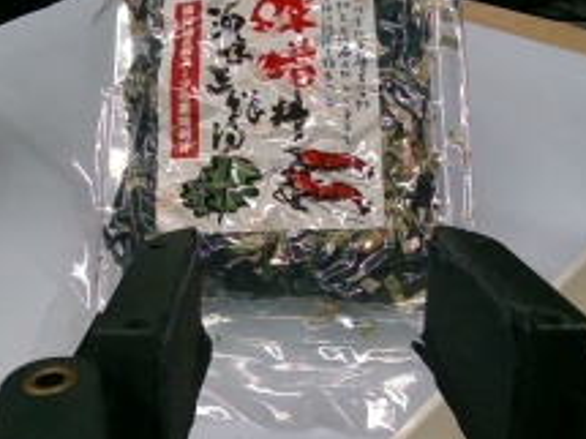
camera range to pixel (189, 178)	26 cm
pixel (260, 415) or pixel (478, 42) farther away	Pixel (478, 42)
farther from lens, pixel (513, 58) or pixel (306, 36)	Pixel (513, 58)
